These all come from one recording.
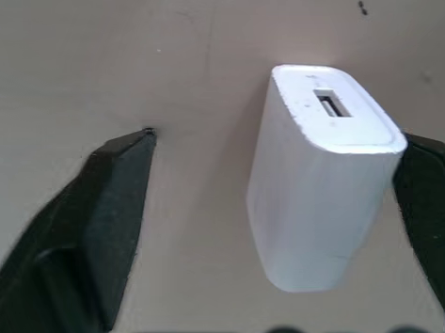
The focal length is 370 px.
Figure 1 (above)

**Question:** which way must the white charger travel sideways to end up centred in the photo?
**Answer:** left

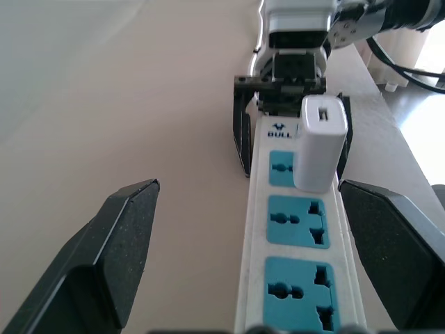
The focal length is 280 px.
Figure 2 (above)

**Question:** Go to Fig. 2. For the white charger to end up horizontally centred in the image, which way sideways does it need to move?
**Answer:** left

